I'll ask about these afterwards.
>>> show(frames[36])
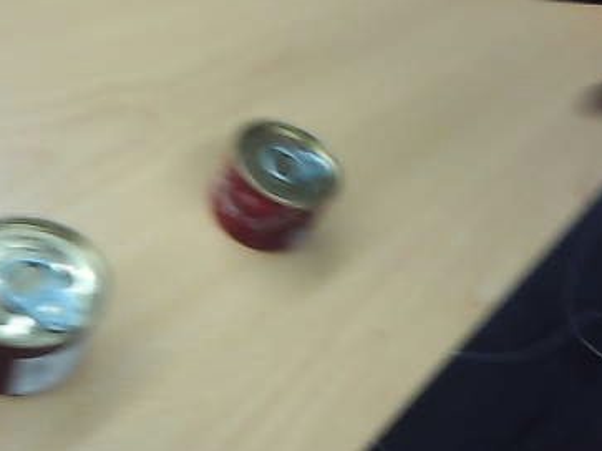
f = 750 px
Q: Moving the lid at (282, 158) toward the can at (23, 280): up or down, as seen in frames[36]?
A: Down
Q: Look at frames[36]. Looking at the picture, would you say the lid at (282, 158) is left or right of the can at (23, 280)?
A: Right
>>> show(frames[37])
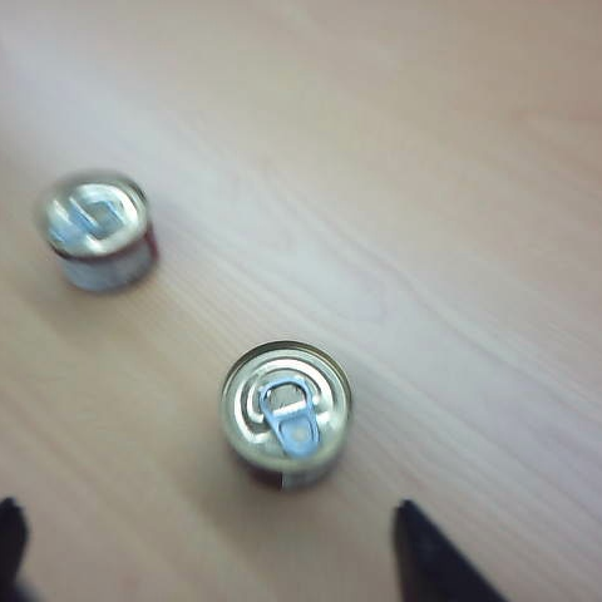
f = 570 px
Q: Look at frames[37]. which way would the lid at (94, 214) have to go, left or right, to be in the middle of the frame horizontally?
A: Right
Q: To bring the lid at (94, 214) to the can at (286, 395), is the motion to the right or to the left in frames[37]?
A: Right
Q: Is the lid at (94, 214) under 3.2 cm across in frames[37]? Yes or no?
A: No
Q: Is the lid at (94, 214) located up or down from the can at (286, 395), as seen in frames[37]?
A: Up
